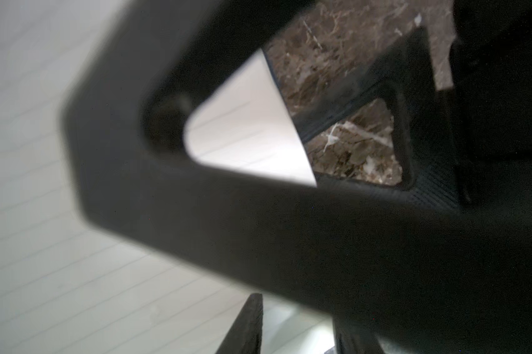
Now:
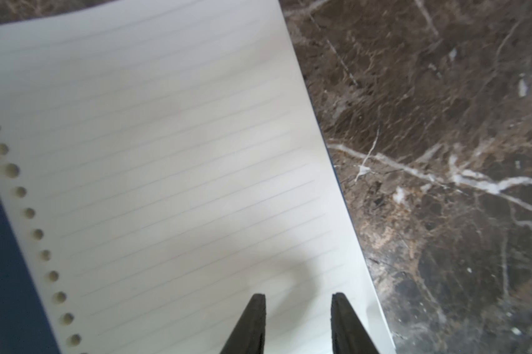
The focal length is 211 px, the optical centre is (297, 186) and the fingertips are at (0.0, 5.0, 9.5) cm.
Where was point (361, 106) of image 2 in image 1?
[327, 72]
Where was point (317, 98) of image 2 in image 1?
[278, 62]
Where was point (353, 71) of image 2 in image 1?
[316, 33]
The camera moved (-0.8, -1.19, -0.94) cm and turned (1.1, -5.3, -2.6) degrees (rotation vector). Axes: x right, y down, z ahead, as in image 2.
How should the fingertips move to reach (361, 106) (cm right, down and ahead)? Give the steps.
Match in image 1: (327, 72)
Lens distortion: small
Without the rotation = (327, 72) rotated by (-1.1, 5.3, 2.6) degrees = (352, 77)
Disparity in y = 77 − 106 = -29 px
Pixels from centre = 77 − 186 = -109 px
Depth = (focal length × move down − pixels from centre × move ahead) ÷ disparity = (211 × (-1.19) − (-109) × (-0.94)) ÷ (-29) = (-251.09 − 102.46) ÷ (-29) = -353.55 ÷ (-29) = 12.2 cm
Right of the camera ≈ 3.7 cm
Down from the camera ≈ -4.3 cm
Offset = (right, down, depth) − fingertips = (3.7, -4.3, 12.2) − (0.0, 5.0, 9.5) = (3.7, -9.3, 2.7) cm
Between the fingers? no
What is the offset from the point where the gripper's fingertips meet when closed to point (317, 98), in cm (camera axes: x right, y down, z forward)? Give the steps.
Match in image 1: (278, 62)
Lens distortion: small
Without the rotation = (278, 62) rotated by (-1.1, 5.3, 2.6) degrees = (303, 67)
Disparity in y = 67 − 98 = -31 px
Pixels from centre = 67 − 186 = -119 px
Depth = (focal length × move down − pixels from centre × move ahead) ÷ disparity = (211 × (-1.19) − (-119) × (-0.94)) ÷ (-31) = (-251.09 − 111.86) ÷ (-31) = -362.95 ÷ (-31) = 11.7 cm
Right of the camera ≈ 1.1 cm
Down from the camera ≈ -4.6 cm
Offset = (right, down, depth) − fingertips = (1.1, -4.6, 11.7) − (0.0, 5.0, 9.5) = (1.1, -9.6, 2.2) cm
Between the fingers? no
